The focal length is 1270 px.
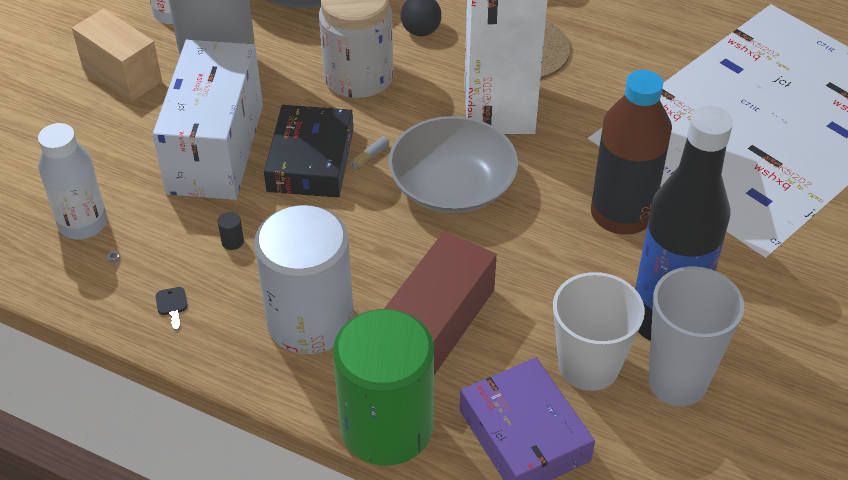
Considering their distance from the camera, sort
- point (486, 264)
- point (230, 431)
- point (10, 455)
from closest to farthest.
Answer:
1. point (10, 455)
2. point (486, 264)
3. point (230, 431)

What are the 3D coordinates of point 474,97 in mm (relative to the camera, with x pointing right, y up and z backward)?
(47, 134, -1190)

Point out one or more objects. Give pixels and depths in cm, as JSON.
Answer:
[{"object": "bottle", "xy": [688, 209], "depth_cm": 94.7}, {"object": "box", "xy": [209, 119], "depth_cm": 112.7}]

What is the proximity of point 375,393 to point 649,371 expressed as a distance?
246mm

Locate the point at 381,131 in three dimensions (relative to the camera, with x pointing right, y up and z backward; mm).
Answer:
(-41, 105, -1230)

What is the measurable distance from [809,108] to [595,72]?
21.4cm

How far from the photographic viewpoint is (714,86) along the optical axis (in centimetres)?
127.2

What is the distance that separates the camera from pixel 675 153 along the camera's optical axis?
121.0cm

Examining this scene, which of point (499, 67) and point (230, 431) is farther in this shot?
point (230, 431)

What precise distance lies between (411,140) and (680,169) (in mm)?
324

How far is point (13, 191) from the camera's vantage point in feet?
3.864

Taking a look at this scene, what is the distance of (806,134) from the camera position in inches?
48.30

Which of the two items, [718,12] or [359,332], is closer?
[359,332]

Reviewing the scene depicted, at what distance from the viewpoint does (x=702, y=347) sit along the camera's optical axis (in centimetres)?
94.6

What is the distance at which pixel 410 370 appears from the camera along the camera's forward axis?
2.986 ft

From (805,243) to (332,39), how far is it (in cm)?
47.7

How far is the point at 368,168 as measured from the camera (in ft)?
3.928

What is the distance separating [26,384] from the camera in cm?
211.2
